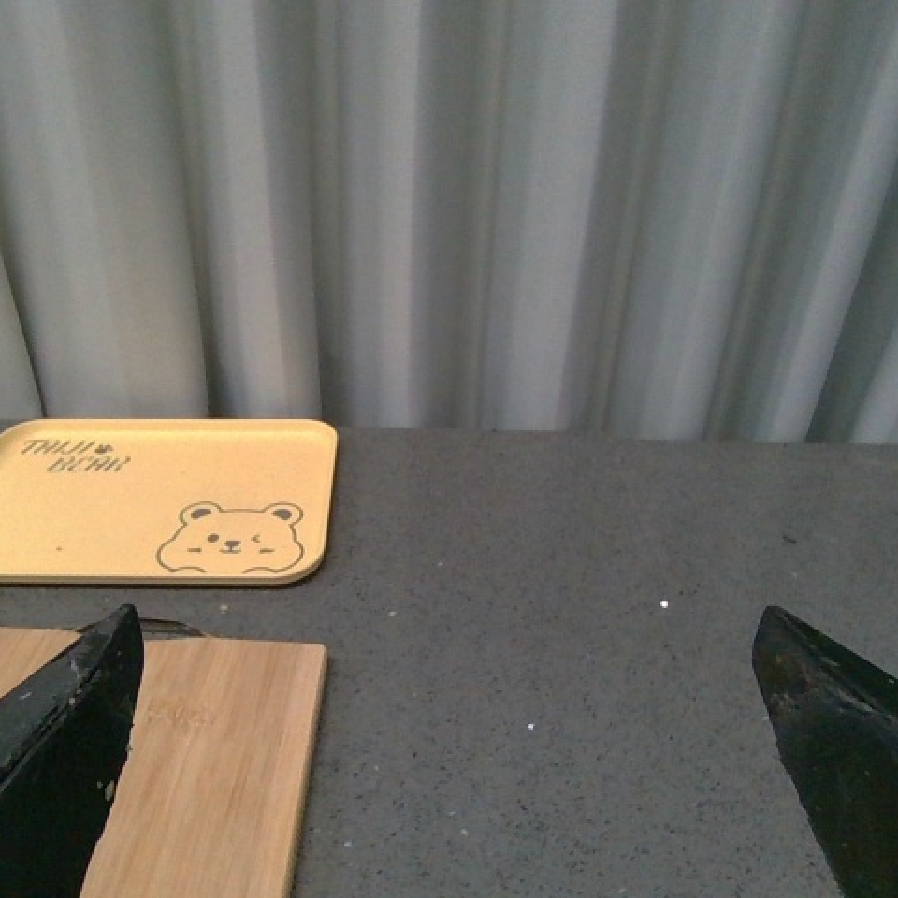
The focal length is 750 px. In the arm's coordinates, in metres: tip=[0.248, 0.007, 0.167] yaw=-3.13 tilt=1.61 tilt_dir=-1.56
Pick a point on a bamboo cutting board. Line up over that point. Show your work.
Bamboo cutting board: pixel (206, 812)
Going straight down, the gripper lands: below the picture
Error right in the picture ≈ -0.094 m
Error up in the picture ≈ 0.155 m
Picture right, in the arm's axes = (cos(yaw), sin(yaw)) = (cos(-3.13), sin(-3.13)) = (-1.000, -0.012)
Picture up, in the arm's axes = (-sin(yaw), cos(yaw)) = (0.012, -1.000)
Move = error right · picture right + error up · picture up = -0.094 · (-1.000, -0.012) + 0.155 · (0.012, -1.000) = (0.096, -0.154) m
Target = tip + move = (0.248, 0.007) + (0.096, -0.154) = (0.344, -0.147) m
Distance to move = √(0.096² + (-0.154)²) = 0.181 m
Lined up already (within 0.02 m)? 0.181 ≥ 0.02, so no
